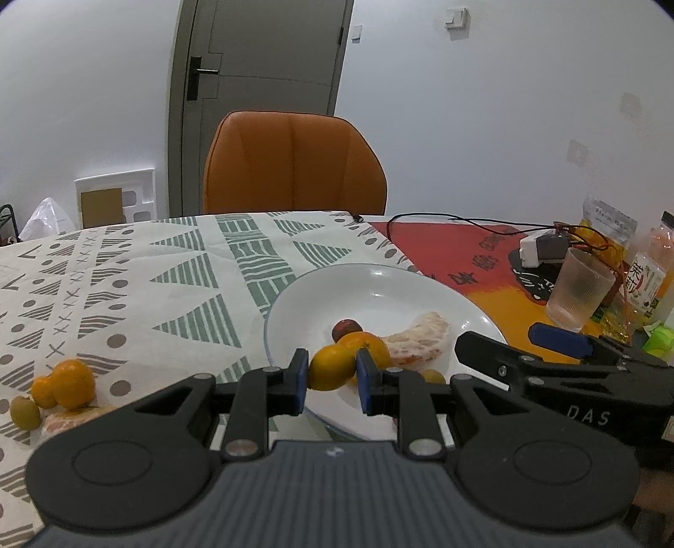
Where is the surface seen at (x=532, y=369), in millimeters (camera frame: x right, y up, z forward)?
(86, -38, 113)

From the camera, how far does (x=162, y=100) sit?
3.781 feet

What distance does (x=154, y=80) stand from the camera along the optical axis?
107.6 cm

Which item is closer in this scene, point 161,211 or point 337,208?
point 337,208

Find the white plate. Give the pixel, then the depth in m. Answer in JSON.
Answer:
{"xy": [379, 287], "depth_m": 0.312}

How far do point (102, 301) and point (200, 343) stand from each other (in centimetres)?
12.4

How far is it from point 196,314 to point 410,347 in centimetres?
18.9

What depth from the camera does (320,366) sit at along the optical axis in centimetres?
13.1

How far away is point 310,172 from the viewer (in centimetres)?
75.8

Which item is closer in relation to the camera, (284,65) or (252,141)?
(252,141)

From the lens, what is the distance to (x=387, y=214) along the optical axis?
1291 mm

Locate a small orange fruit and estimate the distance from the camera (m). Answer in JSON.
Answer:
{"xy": [331, 368], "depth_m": 0.131}

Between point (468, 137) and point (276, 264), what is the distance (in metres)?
0.82

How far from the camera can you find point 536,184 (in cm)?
67.1

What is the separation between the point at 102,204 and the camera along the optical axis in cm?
121.7

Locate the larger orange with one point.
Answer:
(371, 347)

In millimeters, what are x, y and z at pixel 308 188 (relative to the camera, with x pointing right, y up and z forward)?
(-64, 236, 770)

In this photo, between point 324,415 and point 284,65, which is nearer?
point 324,415

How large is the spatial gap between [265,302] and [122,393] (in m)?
0.16

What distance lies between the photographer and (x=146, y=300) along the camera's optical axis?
0.27 metres
